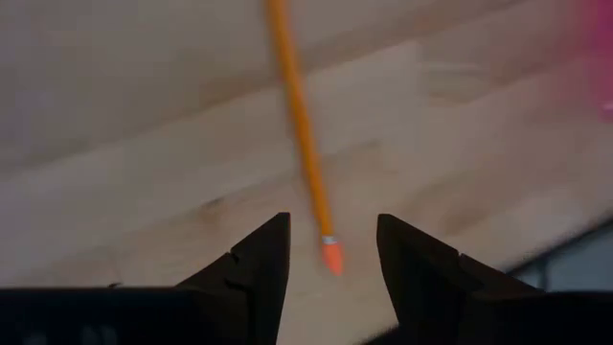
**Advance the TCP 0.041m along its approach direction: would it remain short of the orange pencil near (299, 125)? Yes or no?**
Yes.

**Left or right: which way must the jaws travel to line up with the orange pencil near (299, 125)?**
Confirmed: left.

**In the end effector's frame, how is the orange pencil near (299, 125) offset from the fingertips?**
Move 0.015m left, 0.024m up and 0.071m forward.

